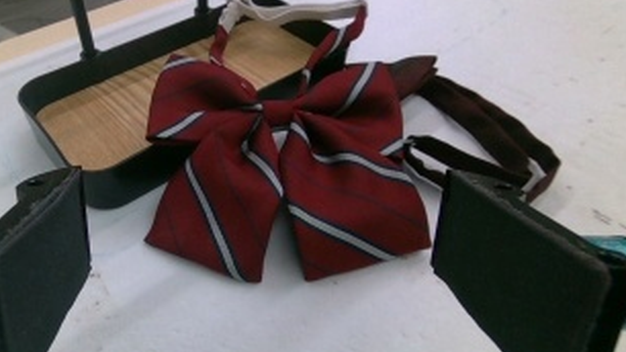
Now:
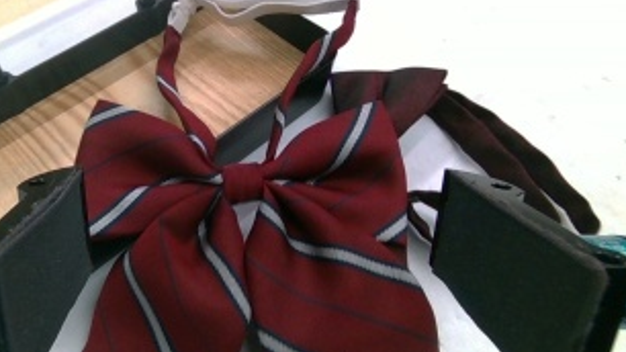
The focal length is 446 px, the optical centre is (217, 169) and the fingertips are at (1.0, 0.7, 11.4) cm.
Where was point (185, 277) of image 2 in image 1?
[234, 169]
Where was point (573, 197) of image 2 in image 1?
[541, 146]
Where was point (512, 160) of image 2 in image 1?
[492, 123]
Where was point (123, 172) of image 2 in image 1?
[187, 101]
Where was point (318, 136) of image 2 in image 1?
[334, 82]
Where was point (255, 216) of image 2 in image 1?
[287, 133]
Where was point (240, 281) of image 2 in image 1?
[276, 173]
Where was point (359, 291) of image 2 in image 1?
[367, 182]
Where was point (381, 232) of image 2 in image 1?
[384, 148]
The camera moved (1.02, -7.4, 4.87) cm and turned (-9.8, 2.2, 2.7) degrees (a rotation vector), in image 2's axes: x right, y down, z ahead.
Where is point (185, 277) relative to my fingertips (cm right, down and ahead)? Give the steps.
Match in image 1: (234, 169)
Lens distortion: small
With the camera's turn undone = (234, 169) rotated by (9.8, -2.2, -2.7) degrees = (215, 92)
Disparity in y = 92 − 277 = -185 px
Pixels from centre = 92 − 169 = -77 px
Depth = (focal length × move down − pixels from centre × move ahead) / disparity = (446 × (-7.4) − (-77) × 4.87) / (-185) = (-3300.4 − (-374.99)) / (-185) = -2925.41 / (-185) = 15.8 cm
Right of the camera = (x − centre x) × depth / focal length = (185 − 217) × 15.8 / 446 = -1.1 cm
Down from the camera = (y − centre y) × depth / focal length = (277 − 169) × 15.8 / 446 = 3.8 cm
From the fingertips = (right, down, depth) − fingertips = (-1.1, 3.8, 15.8) − (1.0, 0.7, 11.4) = (-2.1, 3.1, 4.4) cm
Between the fingers? no
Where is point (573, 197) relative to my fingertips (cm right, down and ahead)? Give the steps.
Match in image 1: (541, 146)
Lens distortion: small
With the camera's turn undone = (541, 146) rotated by (9.8, -2.2, -2.7) degrees = (520, 55)
Disparity in y = 55 − 197 = -142 px
Pixels from centre = 55 − 169 = -114 px
Depth = (focal length × move down − pixels from centre × move ahead) / disparity = (446 × (-7.4) − (-114) × 4.87) / (-142) = (-3300.4 − (-555.18)) / (-142) = -2745.22 / (-142) = 19.3 cm
Right of the camera ≈ 15.6 cm
Down from the camera ≈ 1.2 cm
From the fingertips = (right, down, depth) − fingertips = (15.6, 1.2, 19.3) − (1.0, 0.7, 11.4) = (14.6, 0.5, 7.9) cm
Between the fingers? no
